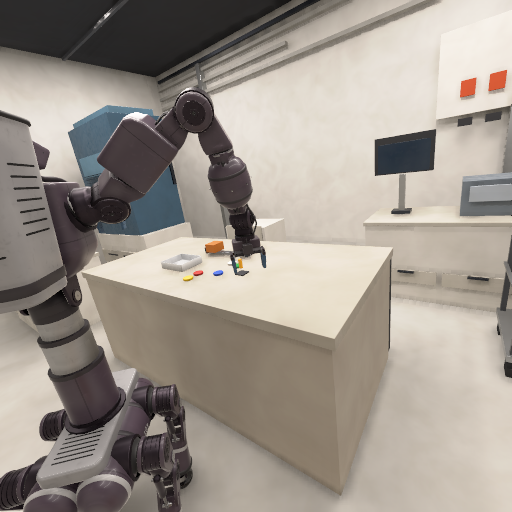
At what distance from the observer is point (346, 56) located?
3.557m

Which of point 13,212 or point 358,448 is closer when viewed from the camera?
point 13,212

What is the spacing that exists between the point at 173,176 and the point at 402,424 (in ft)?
13.220

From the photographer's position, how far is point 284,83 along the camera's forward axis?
13.600ft

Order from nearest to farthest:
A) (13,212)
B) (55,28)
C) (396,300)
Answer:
(13,212) < (396,300) < (55,28)

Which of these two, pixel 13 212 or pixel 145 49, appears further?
pixel 145 49

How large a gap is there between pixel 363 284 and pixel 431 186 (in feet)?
10.216

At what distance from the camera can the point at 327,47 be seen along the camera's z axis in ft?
11.977

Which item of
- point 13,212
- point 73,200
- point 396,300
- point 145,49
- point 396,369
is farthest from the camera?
point 145,49

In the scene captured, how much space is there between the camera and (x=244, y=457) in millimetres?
1319

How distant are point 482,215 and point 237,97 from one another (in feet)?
13.672

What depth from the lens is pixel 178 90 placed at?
5.306 meters

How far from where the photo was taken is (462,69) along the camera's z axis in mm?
2892

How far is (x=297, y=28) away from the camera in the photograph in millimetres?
3788

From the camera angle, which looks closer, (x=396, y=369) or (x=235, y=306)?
(x=235, y=306)

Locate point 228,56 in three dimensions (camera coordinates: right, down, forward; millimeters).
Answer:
(-460, -3340, 4445)

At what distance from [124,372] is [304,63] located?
4.490 m

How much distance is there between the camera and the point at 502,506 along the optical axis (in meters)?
1.011

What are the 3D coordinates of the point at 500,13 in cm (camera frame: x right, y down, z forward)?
(246.7, -244.7, 268.0)

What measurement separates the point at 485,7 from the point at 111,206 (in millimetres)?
4160

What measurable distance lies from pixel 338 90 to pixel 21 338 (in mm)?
4947

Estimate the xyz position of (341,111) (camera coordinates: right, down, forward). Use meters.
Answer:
(1.227, -2.073, 3.809)

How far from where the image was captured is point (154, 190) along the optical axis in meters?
3.924
